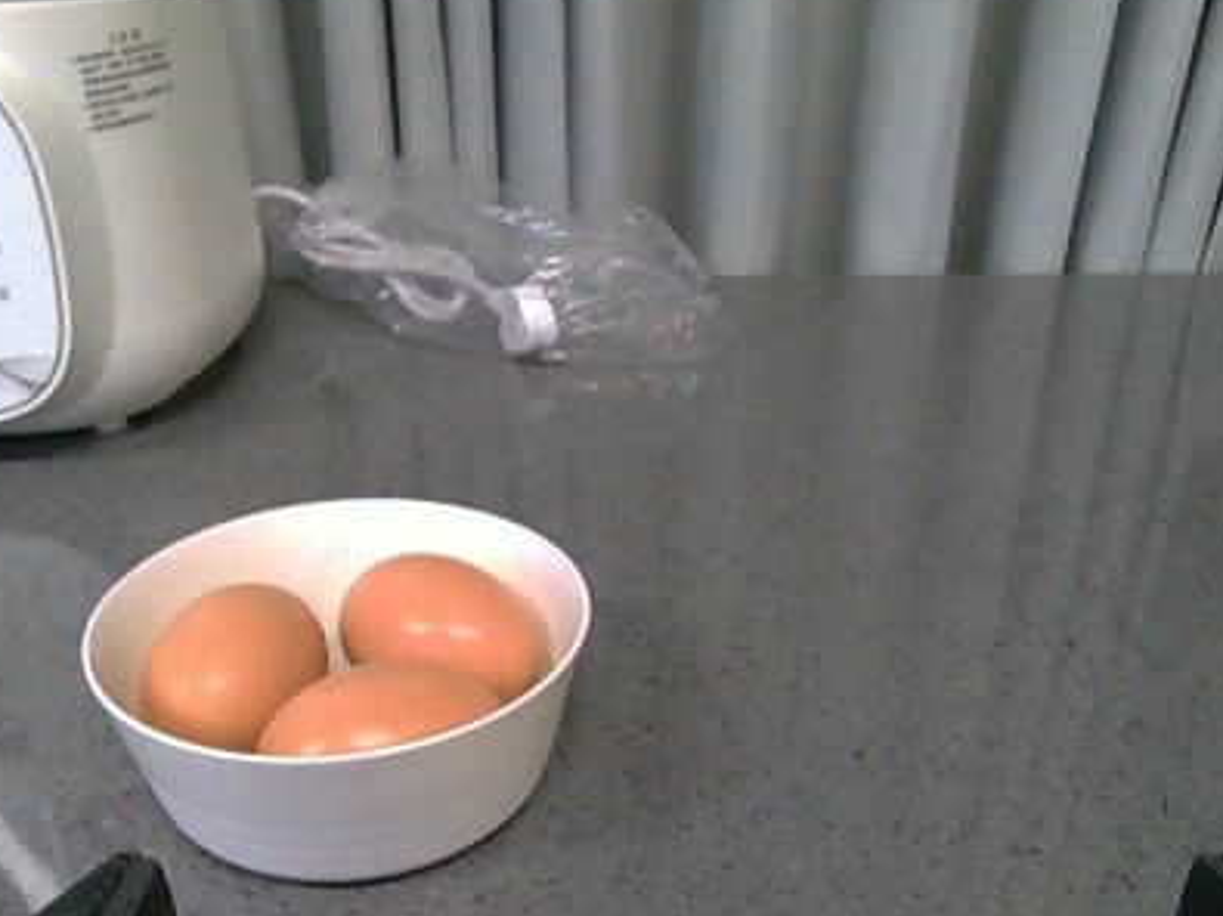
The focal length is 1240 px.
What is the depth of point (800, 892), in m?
0.275
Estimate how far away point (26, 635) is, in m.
0.374
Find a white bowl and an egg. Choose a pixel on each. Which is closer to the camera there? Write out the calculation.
White bowl: pixel (366, 815), depth ≈ 25.5 cm
Egg: pixel (441, 611), depth ≈ 30.6 cm
Comparison: 25.5 < 30.6
Closer: white bowl
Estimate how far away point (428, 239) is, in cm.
62.9
